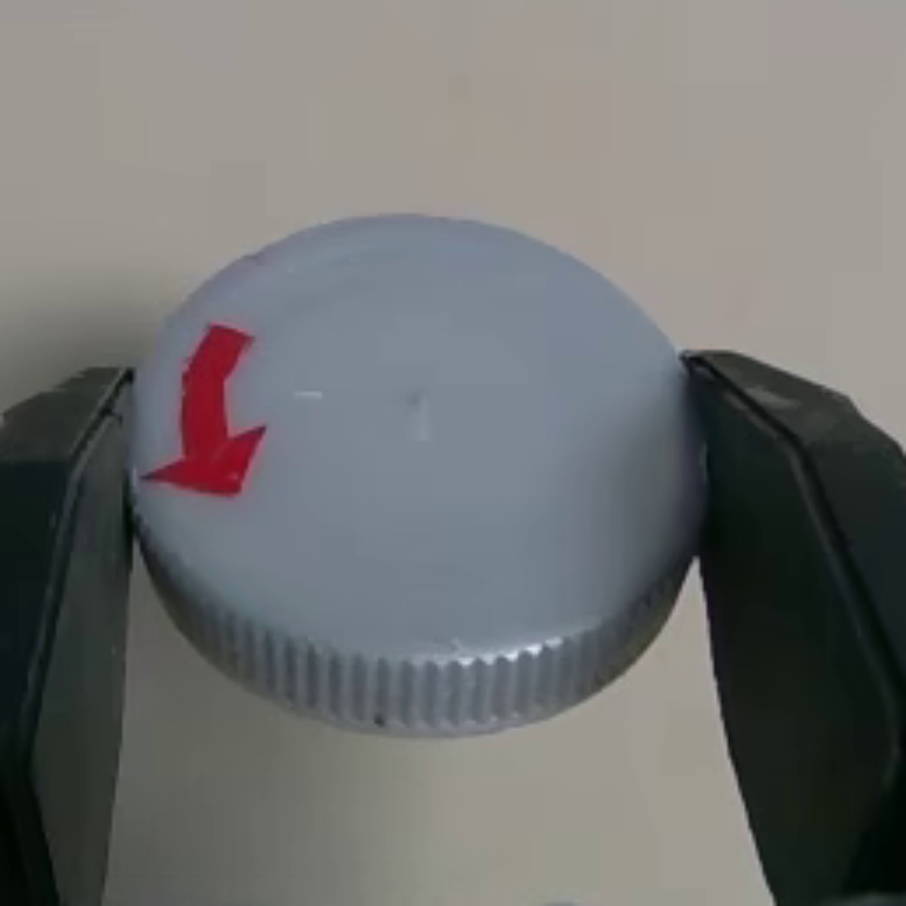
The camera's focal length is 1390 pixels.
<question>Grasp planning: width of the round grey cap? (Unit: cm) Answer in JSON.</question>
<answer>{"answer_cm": 4.7}</answer>
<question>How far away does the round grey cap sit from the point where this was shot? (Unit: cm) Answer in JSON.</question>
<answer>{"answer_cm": 11.3}</answer>
